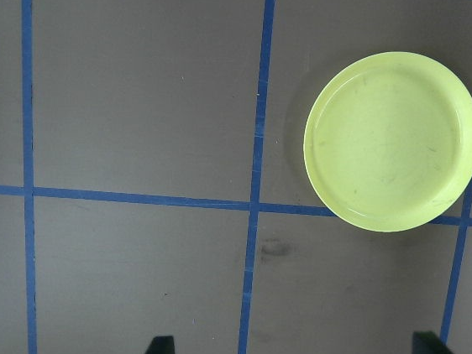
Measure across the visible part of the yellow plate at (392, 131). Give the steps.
Actual size ~ 18.6 cm
Edge pixels: (392, 52), (392, 231)
Size in the image = 231 - 52 = 179 px
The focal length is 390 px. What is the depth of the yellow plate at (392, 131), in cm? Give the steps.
Distance = focal length * actual size / size in the image = 390 * 18.6 / 179 = 40.5 cm
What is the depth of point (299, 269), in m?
0.443
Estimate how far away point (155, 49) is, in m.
0.396
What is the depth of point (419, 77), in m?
0.401
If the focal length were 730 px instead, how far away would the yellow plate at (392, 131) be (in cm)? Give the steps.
Distance = focal length * actual size / size in the image = 730 * 18.6 / 179 = 75.9 cm
